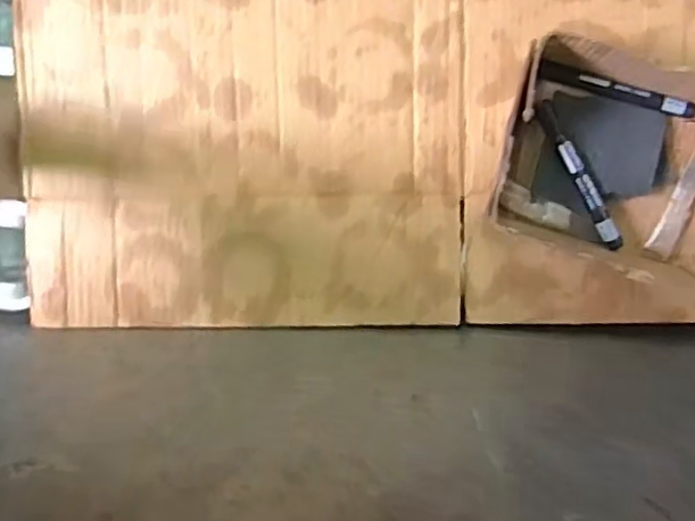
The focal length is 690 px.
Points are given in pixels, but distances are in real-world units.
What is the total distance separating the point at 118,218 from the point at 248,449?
1.089ft

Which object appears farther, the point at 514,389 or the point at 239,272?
the point at 239,272

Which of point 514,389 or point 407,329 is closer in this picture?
point 514,389

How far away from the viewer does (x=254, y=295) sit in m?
0.649

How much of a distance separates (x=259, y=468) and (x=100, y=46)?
0.426m

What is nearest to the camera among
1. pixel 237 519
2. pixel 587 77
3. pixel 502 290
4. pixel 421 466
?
pixel 237 519

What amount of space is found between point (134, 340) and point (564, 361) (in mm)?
365

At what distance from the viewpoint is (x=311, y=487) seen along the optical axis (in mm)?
356

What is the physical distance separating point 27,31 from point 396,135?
341 millimetres

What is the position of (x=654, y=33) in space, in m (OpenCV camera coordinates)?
(0.272, -0.201, 0.578)

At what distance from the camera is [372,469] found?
0.376 m

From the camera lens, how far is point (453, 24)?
59.9cm

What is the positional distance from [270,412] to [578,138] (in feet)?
1.175

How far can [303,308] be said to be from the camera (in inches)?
25.42

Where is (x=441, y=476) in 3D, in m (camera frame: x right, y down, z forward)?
(0.050, 0.111, 0.365)

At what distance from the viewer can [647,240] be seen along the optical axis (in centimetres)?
60.6

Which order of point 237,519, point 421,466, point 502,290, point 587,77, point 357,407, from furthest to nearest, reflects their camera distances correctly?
point 502,290 → point 587,77 → point 357,407 → point 421,466 → point 237,519

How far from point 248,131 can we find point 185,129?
57 millimetres

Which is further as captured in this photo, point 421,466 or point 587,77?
point 587,77

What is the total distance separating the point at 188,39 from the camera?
2.027ft

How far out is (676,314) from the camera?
619mm

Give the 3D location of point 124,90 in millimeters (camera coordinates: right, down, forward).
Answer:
(-199, -154, 635)

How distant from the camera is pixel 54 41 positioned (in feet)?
2.078
